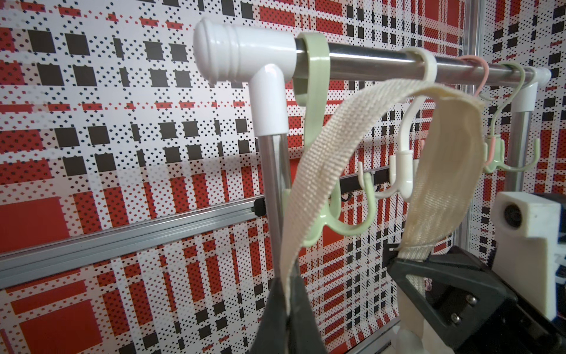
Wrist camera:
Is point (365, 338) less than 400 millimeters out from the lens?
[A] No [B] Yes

[A] No

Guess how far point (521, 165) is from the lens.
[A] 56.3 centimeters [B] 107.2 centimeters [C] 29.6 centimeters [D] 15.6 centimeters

[C] 29.6 centimeters

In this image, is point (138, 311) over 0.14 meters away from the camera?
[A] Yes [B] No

[A] Yes

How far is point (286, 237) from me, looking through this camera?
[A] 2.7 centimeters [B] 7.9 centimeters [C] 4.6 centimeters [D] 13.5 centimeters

[B] 7.9 centimeters

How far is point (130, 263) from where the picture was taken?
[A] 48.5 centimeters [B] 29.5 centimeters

[B] 29.5 centimeters

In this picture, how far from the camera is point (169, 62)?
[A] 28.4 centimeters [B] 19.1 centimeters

[A] 28.4 centimeters

